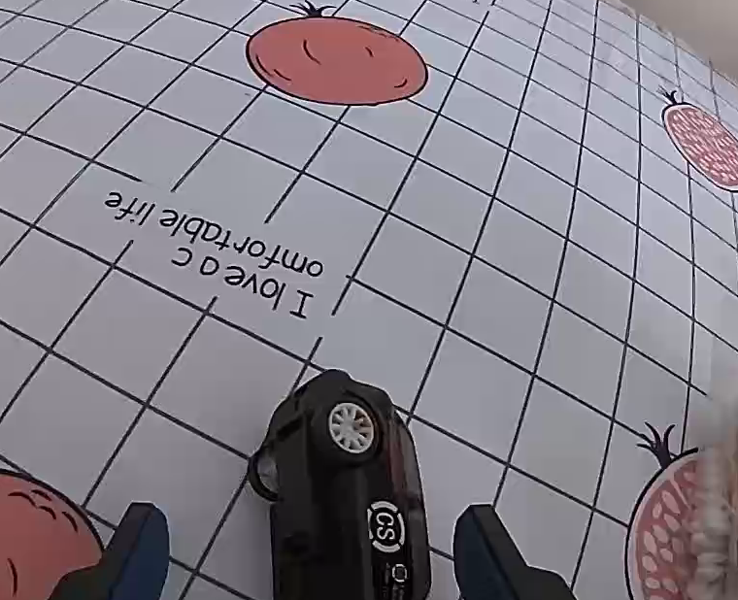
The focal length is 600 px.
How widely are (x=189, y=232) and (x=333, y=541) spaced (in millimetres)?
99

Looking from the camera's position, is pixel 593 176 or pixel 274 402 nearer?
pixel 274 402

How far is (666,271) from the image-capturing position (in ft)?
0.688

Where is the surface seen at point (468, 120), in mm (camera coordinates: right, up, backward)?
(39, 69, -221)

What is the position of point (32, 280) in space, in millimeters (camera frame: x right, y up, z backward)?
(-90, 7, -142)

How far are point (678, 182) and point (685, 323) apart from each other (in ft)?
0.271

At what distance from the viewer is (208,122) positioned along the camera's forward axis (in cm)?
18.7

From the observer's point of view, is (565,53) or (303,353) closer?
(303,353)

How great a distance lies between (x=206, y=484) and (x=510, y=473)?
7.8cm

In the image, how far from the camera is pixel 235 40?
8.47 inches

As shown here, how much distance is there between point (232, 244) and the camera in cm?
16.4

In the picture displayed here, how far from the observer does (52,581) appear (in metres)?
0.106

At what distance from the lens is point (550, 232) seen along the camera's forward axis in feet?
0.658

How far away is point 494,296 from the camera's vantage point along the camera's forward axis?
178 millimetres

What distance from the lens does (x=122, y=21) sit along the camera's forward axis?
0.682ft

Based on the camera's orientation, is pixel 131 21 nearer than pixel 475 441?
No

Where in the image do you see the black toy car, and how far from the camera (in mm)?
(343, 554), 98 mm

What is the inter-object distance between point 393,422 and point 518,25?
244 millimetres
